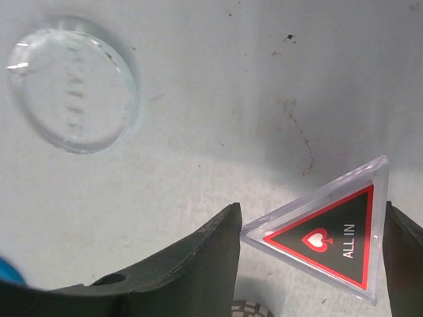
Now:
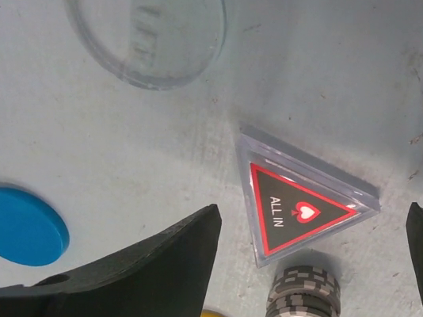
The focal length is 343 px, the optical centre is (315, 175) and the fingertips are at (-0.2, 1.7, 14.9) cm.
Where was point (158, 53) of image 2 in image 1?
[86, 125]
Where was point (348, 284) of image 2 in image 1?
[283, 316]
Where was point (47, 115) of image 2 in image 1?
[6, 184]
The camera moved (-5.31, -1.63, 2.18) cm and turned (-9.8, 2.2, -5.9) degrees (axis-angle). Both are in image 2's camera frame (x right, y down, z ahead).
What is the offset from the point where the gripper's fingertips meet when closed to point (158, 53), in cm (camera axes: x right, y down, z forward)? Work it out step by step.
In image 1: (86, 125)
Lens distortion: small
With the camera's turn undone = (86, 125) rotated by (9.8, -2.2, 5.9) degrees = (65, 34)
Disparity in x = 65 - 158 = -93 px
Pixels from centre = 65 - 315 = -250 px
Depth = (focal length · move right - pixels from centre · move ahead) / disparity = (343 · (-5.31) - (-250) · 2.18) / (-93) = (-1821.33 - (-545)) / (-93) = -1276.33 / (-93) = 13.7 cm
Right of the camera = (x - centre x) · depth / focal length = (158 - 315) · 13.7 / 343 = -6.3 cm
Down from the camera = (y - centre y) · depth / focal length = (53 - 175) · 13.7 / 343 = -4.9 cm
From the fingertips = (right, down, depth) - fingertips = (-6.3, -4.9, 13.7) - (-0.2, 1.7, 14.9) = (-6.1, -6.6, -1.2) cm
If I closed now, would that point be between the fingertips? no
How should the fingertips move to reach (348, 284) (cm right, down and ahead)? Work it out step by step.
In image 1: (283, 316)
Lens distortion: small
With the camera's turn undone = (283, 316) rotated by (9.8, -2.2, 5.9) degrees = (261, 248)
Disparity in x = 261 - 348 = -87 px
Pixels from centre = 261 - 315 = -54 px
Depth = (focal length · move right - pixels from centre · move ahead) / disparity = (343 · (-5.31) - (-54) · 2.18) / (-87) = (-1821.33 - (-117.72)) / (-87) = -1703.61 / (-87) = 19.6 cm
Right of the camera = (x - centre x) · depth / focal length = (348 - 315) · 19.6 / 343 = 1.9 cm
Down from the camera = (y - centre y) · depth / focal length = (284 - 175) · 19.6 / 343 = 6.2 cm
From the fingertips = (right, down, depth) - fingertips = (1.9, 6.2, 19.6) - (-0.2, 1.7, 14.9) = (2.1, 4.5, 4.7) cm
If I closed now, would that point be between the fingertips? no
